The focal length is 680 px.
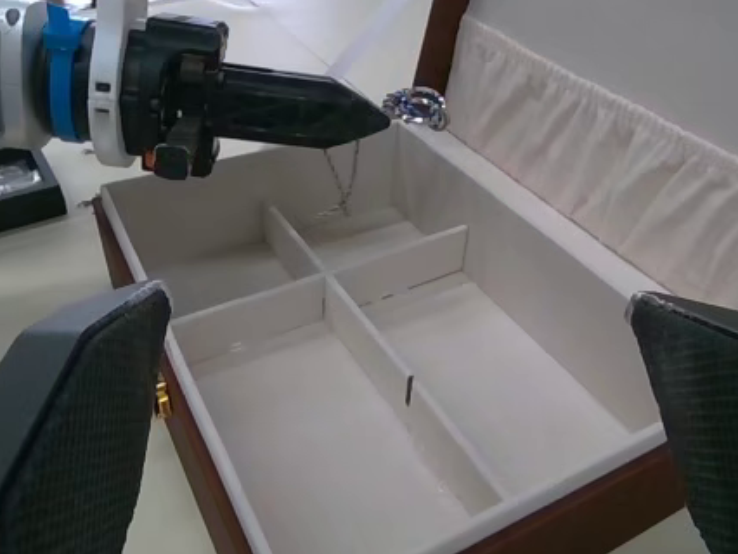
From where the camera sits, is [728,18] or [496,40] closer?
[728,18]

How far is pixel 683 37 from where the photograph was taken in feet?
0.827

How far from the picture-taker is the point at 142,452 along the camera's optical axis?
0.297 feet

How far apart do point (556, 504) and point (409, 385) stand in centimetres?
7.7

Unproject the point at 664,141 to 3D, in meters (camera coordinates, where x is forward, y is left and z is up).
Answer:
(0.262, -0.115, 0.053)

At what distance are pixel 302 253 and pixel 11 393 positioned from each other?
25.5cm

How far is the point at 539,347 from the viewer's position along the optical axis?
0.303 metres

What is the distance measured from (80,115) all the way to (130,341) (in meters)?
0.216

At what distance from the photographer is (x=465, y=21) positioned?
352 mm

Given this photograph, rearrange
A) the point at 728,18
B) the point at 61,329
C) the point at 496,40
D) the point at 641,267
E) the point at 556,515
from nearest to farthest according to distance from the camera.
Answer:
the point at 61,329, the point at 556,515, the point at 728,18, the point at 641,267, the point at 496,40

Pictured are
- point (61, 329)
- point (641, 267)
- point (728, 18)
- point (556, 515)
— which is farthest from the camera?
point (641, 267)

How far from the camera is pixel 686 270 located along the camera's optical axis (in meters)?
0.262

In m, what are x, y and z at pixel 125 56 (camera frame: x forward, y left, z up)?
(0.257, 0.095, 0.086)

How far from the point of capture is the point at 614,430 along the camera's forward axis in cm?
26.7

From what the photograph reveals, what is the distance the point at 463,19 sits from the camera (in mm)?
353

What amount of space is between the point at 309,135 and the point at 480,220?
9.2 centimetres

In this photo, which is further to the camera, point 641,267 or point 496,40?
point 496,40

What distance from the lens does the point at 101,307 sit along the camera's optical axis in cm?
8.5

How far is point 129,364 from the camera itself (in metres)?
0.085

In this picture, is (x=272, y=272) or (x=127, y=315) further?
(x=272, y=272)

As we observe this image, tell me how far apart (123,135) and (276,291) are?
0.091m

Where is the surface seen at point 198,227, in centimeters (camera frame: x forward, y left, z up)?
(33.5, 8.5, 2.5)

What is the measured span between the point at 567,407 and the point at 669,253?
0.073 meters
